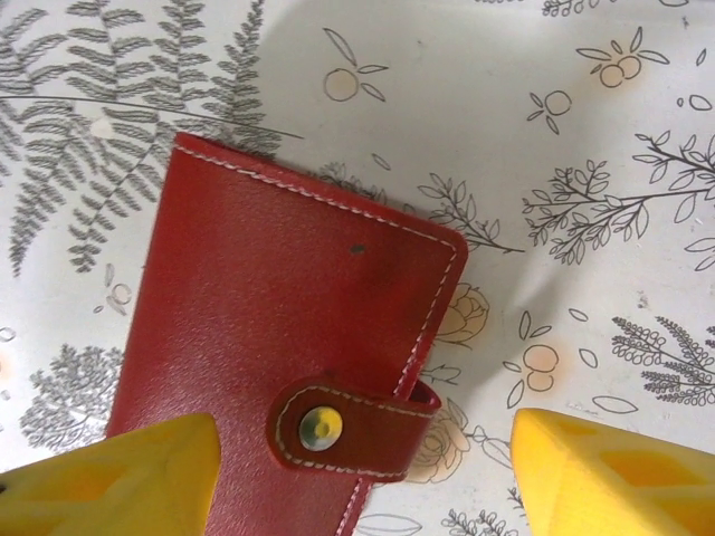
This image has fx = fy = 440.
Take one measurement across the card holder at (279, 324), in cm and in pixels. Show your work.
Real size ~ 7.8 cm
Edges: (133, 319), (431, 390)
Size in pixels = sqrt((431 - 133)**2 + (390 - 319)**2) = 306 px
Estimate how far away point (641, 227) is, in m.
0.105
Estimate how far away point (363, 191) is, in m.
0.113
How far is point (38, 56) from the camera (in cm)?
11.8
